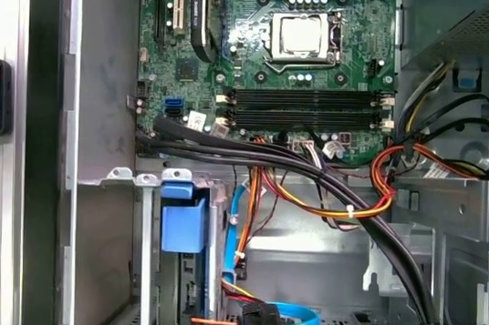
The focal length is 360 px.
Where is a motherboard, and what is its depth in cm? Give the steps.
Pixel: (270, 45)
Edge pixels: (140, 55), (394, 58)
Apparent size = sqrt((394 - 140)^2 + (58 - 55)^2) = 254 px
Actual size ≈ 24.2 cm
Distance from the camera = focal length * actual size / apparent size = 360 * 24.2 / 254 = 34.3 cm
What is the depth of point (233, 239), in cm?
28.6
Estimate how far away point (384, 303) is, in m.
0.35
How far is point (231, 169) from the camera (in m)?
0.35
